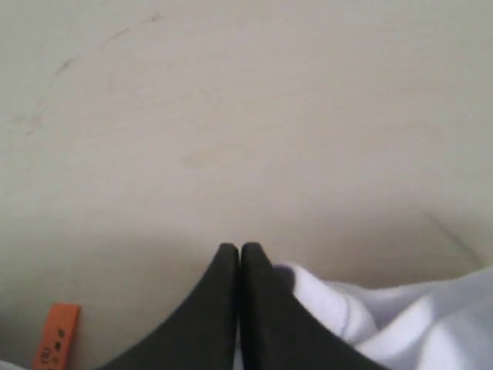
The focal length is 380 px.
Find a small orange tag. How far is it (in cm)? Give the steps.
Position in the image: (55, 335)
Edge pixels: (42, 333), (73, 342)
Size in pixels = √((73 − 42)² + (342 − 333)²) = 32 px
Physical size ≈ 1.3 cm
Distance from the camera = focal length × physical size ÷ size in pixels = 380 × 1.3 ÷ 32 = 15.4 cm
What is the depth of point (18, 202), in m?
0.17
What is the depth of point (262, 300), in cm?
8.3
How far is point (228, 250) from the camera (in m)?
0.11
